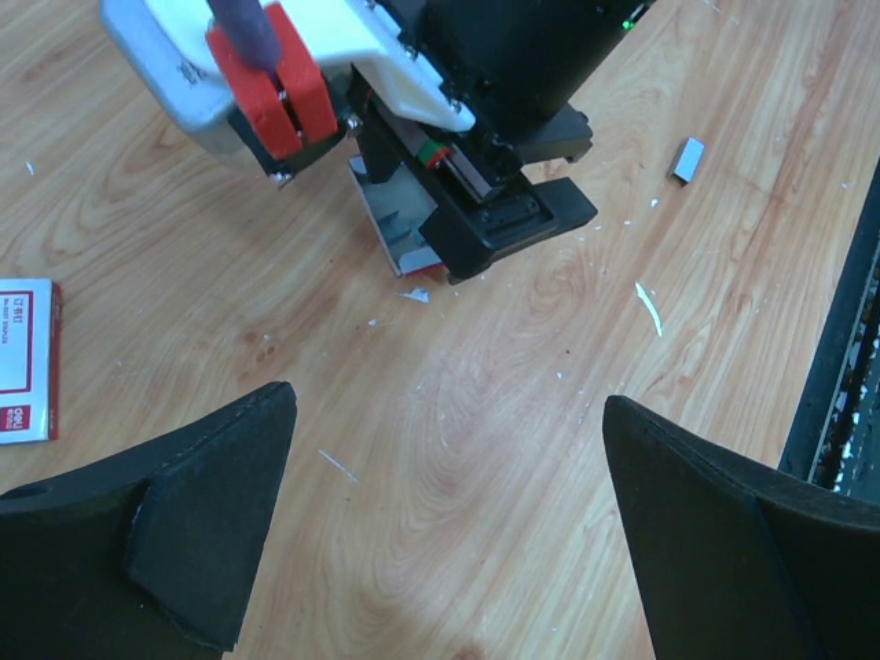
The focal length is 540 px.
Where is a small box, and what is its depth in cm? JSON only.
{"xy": [29, 301], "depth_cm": 22.2}
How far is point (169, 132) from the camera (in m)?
0.271
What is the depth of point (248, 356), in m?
0.251
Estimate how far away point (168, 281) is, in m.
0.252
